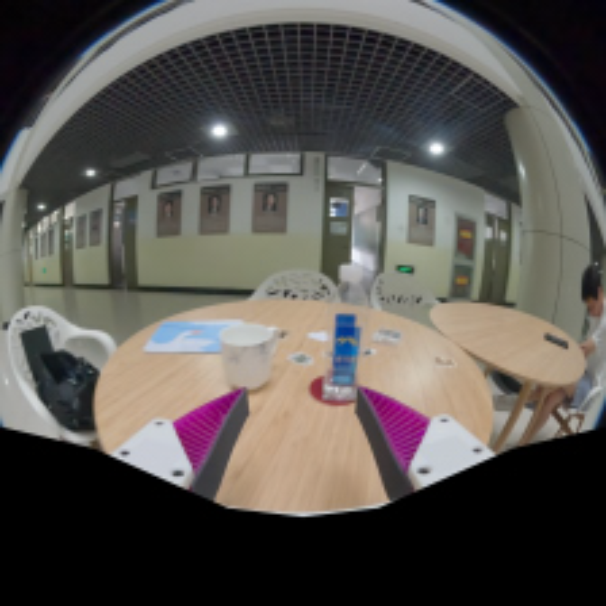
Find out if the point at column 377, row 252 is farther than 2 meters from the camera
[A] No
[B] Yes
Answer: B
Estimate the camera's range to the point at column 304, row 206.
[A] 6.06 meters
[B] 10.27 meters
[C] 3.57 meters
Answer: C
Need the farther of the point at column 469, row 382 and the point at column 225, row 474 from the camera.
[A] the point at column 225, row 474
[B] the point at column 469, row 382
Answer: B
